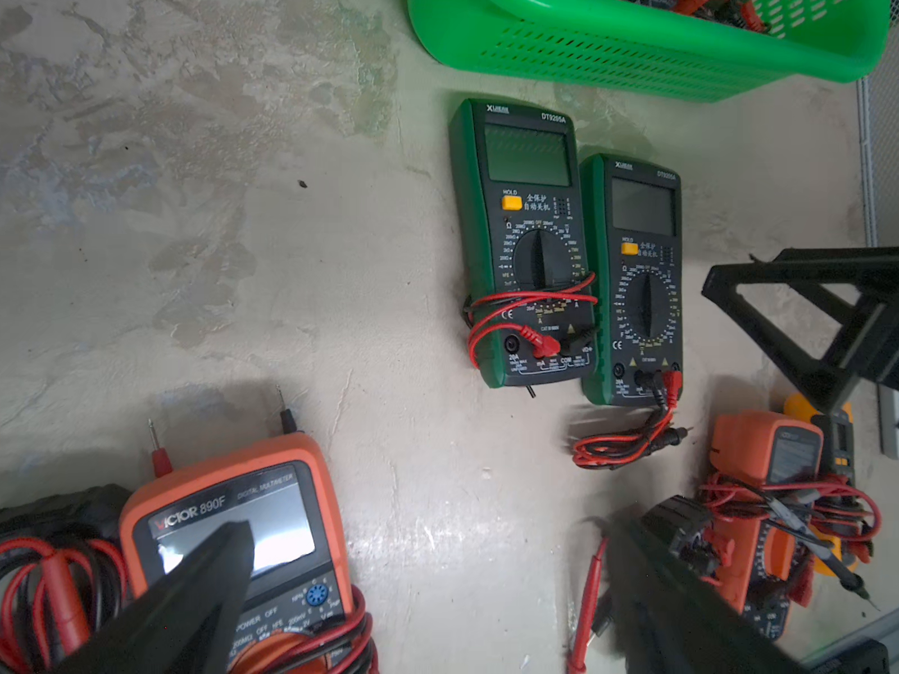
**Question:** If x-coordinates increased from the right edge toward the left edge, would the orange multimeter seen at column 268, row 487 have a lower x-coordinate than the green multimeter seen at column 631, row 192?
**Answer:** No

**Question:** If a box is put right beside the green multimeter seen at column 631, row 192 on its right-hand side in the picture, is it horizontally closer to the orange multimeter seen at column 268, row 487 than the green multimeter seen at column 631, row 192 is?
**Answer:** No

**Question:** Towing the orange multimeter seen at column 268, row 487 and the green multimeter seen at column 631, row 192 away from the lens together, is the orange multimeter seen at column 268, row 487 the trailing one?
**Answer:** Yes

